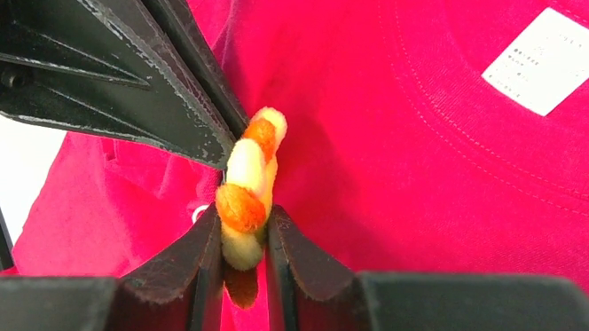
- In photo terms, if a rope tied to the red cloth at <436, 182> is pulled leftwards, does the red cloth at <436, 182> move toward the centre or away from the centre?
- toward the centre
- Which border of the image, right or left, is farther from the red cloth at <436, 182>?
- left
